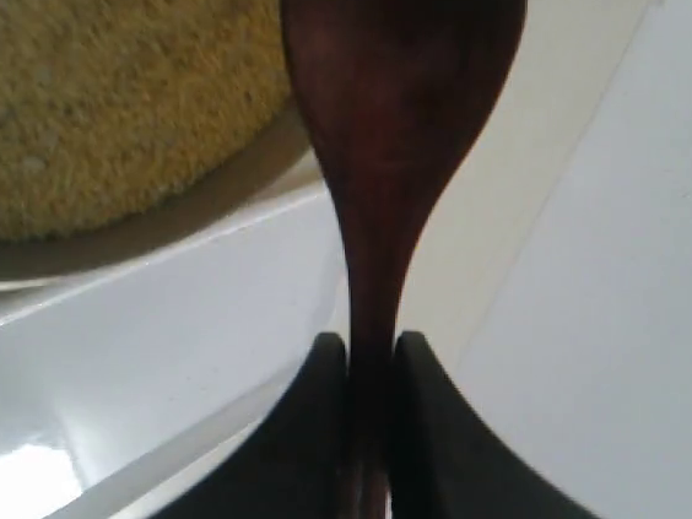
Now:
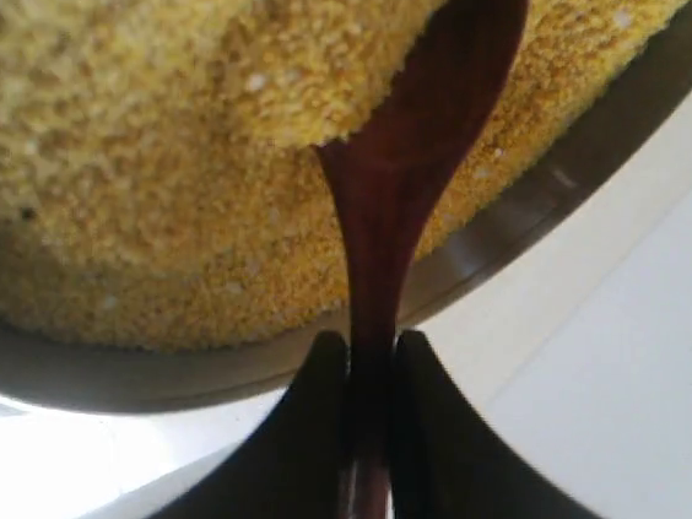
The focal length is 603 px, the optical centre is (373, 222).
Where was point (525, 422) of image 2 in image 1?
[513, 372]
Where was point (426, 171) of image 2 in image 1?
moved
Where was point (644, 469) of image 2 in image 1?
[630, 383]
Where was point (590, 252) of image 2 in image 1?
[516, 176]
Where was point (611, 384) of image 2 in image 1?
[580, 310]
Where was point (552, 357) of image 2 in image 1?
[521, 300]
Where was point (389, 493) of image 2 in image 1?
moved
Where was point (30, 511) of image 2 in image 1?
out of view
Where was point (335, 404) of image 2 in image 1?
on the gripper
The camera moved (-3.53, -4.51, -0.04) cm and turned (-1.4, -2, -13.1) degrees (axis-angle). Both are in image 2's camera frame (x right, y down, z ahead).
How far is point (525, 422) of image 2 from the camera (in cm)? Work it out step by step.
Same point in image 1: (513, 372)
Lens distortion: small
Without the rotation = (513, 372) rotated by (1.4, 2, 13.1) degrees = (498, 388)
Parallax in y = 388 − 422 = -34 px
Pixels from centre = 388 − 222 = 166 px
Depth = (focal length × move down − pixels from centre × move ahead) ÷ parallax = (603 × (-4.51) − 166 × (-0.04)) ÷ (-34) = (-2719.53 − (-6.64)) ÷ (-34) = -2712.89 ÷ (-34) = 79.8 cm
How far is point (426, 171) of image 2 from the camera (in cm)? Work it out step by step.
Same point in image 1: it moved, so can't triangulate
Depth ≈ 9.7 cm
